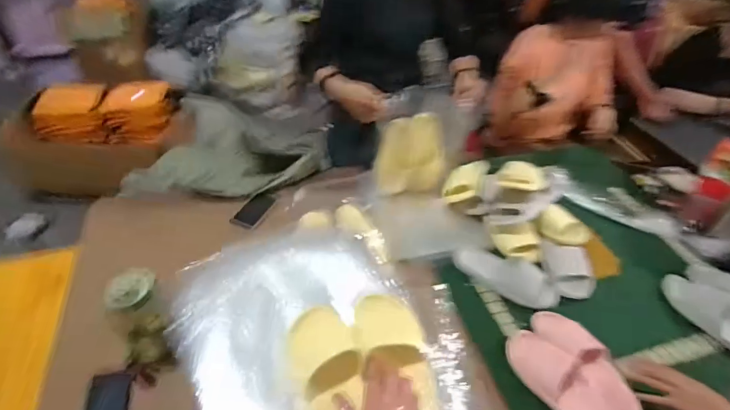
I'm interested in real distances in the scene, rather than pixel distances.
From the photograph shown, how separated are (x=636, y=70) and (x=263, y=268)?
170.1 centimetres

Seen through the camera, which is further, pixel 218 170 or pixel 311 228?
pixel 218 170

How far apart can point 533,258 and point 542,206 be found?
0.155m

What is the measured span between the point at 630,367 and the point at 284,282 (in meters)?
0.849

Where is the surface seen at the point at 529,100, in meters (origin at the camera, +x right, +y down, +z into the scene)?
(0.604, -0.384, 1.464)

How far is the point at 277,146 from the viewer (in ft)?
4.600

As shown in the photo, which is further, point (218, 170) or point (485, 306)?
point (218, 170)

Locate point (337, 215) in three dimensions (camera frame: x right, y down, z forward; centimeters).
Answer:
(-7.7, 3.0, 105.9)

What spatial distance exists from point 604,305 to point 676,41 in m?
1.730

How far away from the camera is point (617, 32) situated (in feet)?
5.027

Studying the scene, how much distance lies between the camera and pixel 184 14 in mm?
2483

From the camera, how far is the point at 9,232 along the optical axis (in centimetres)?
184.3

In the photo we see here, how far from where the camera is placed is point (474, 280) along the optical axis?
1.052 meters

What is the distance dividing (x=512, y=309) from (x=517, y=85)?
874mm

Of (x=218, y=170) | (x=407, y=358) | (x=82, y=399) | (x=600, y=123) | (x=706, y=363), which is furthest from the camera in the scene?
(x=600, y=123)

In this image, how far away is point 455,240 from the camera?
121.3 cm

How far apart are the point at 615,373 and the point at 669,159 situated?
3.381 ft

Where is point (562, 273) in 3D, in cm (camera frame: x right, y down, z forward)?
(53.6, 18.8, 107.4)

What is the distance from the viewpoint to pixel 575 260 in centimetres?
107.7

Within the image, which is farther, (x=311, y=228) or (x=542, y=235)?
(x=542, y=235)

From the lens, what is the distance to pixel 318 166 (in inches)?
56.57

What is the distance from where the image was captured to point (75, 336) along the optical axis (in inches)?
31.79

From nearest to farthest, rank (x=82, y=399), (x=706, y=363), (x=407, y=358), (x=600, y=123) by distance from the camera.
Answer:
(x=407, y=358)
(x=82, y=399)
(x=706, y=363)
(x=600, y=123)
